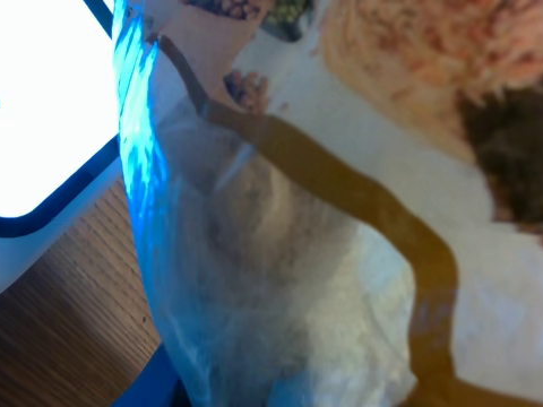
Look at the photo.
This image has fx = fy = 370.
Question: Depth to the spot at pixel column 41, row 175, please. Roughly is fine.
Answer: 121 mm

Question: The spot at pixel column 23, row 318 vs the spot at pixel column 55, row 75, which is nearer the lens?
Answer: the spot at pixel column 55, row 75

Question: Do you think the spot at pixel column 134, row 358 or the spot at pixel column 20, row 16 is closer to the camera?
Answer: the spot at pixel column 20, row 16

